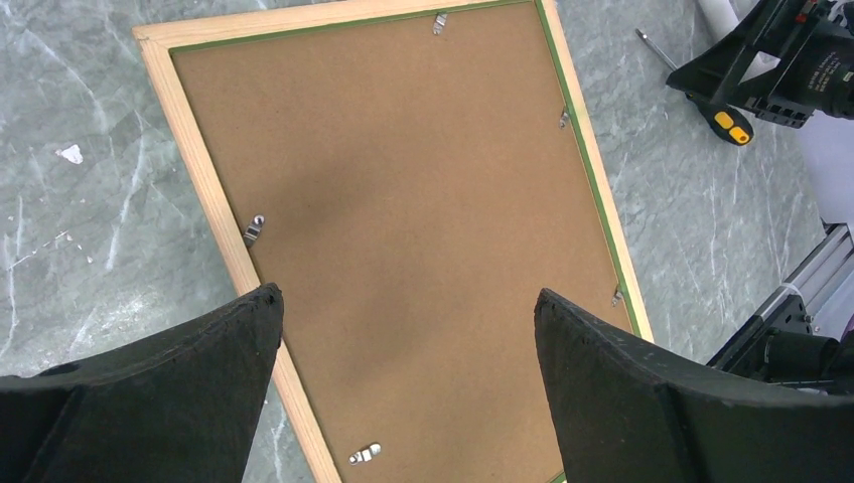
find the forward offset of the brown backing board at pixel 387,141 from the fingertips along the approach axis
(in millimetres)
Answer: 185
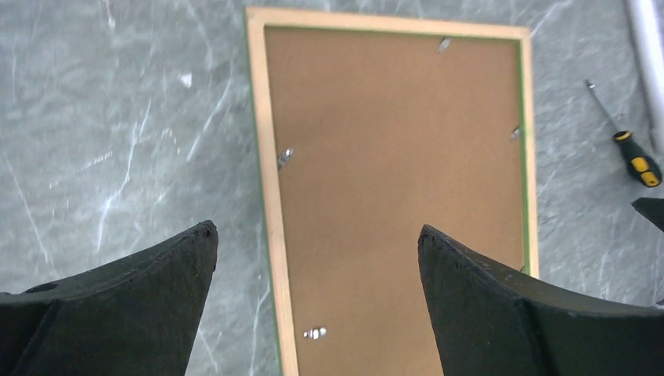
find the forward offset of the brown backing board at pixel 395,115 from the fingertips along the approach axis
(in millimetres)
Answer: 204
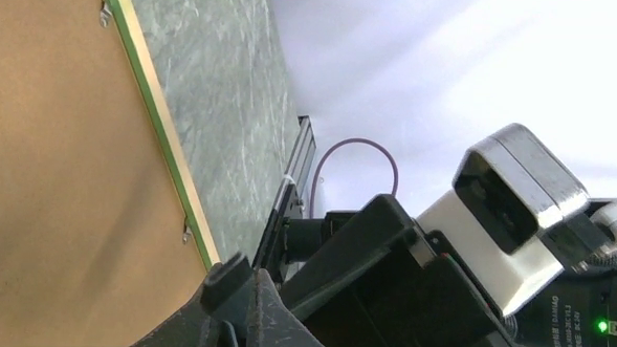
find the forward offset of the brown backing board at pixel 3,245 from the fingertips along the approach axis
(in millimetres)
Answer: 48
